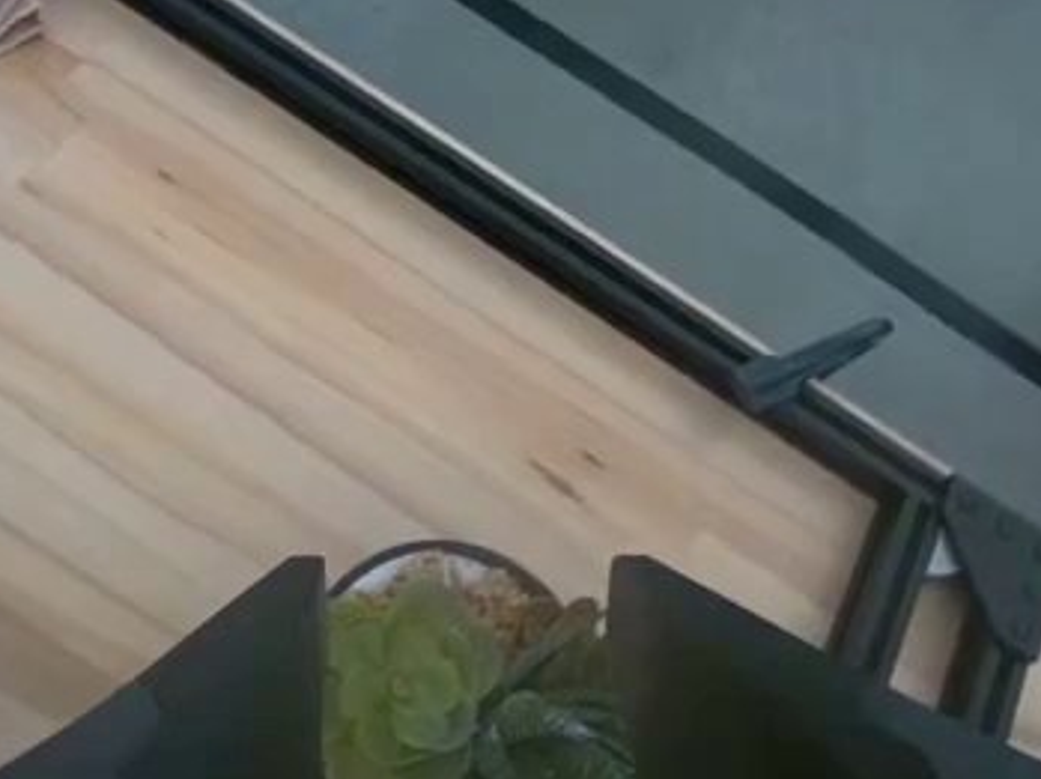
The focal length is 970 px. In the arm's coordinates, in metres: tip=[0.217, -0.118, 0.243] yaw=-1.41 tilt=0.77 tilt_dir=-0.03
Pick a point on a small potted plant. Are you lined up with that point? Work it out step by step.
Small potted plant: at (445, 699)
Going straight down, the gripper lands at: (287, 744)
Error right in the image ≈ 0.040 m
Error up in the image ≈ 0.008 m
Image right, in the arm's axes = (cos(yaw), sin(yaw)) = (cos(-1.41), sin(-1.41)) = (0.160, -0.987)
Image up, in the arm's axes = (-sin(yaw), cos(yaw)) = (0.987, 0.160)
Move = error right · image right + error up · image up = 0.040 · (0.160, -0.987) + 0.008 · (0.987, 0.160) = (0.014, -0.038) m
New position = tip + move = (0.217, -0.118) + (0.014, -0.038) = (0.231, -0.156) m
Length of the move = √(0.014² + (-0.038)²) = 0.040 m
Lined up (within 0.02 m)? 0.040 ≥ 0.02, so no
